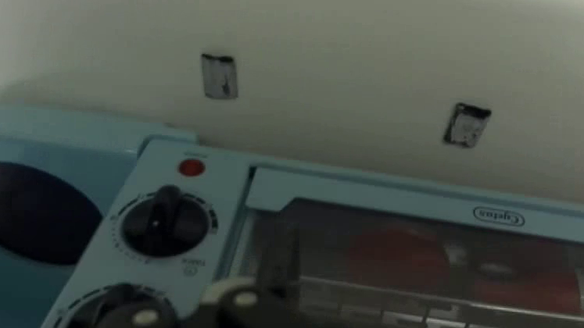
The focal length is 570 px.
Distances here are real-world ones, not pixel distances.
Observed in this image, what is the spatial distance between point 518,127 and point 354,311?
13.7 cm

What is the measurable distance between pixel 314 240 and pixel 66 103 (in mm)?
175

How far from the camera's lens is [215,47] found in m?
0.303

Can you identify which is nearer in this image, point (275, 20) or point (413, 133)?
point (275, 20)

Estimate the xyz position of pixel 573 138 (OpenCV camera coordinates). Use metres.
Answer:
(0.152, -0.014, 0.298)

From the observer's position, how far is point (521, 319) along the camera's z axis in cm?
24.7

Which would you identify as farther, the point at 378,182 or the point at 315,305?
the point at 378,182

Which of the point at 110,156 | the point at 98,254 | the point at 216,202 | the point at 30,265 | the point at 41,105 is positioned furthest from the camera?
the point at 30,265

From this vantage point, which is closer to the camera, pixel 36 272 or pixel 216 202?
pixel 216 202

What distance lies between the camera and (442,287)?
0.255 meters

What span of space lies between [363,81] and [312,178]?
0.192 ft

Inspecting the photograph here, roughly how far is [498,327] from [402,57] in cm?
13.8

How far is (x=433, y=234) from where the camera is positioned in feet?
0.884

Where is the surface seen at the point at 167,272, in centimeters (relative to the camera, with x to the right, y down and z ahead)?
(-5.0, 4.4, 24.0)

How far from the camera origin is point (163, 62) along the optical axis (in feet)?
1.029

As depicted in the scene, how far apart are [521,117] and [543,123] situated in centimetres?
1.3

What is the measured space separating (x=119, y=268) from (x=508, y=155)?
0.686 ft

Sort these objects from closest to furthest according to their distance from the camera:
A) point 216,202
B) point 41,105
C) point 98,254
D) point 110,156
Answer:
point 98,254 < point 216,202 < point 110,156 < point 41,105

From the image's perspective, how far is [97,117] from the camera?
33.2 centimetres

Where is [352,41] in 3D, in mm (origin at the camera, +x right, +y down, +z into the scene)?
(30, -62, 286)

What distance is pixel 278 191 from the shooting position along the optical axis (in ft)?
0.925

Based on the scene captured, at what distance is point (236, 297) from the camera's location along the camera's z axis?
11.6 cm

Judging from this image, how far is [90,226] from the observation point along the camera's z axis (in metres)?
0.348
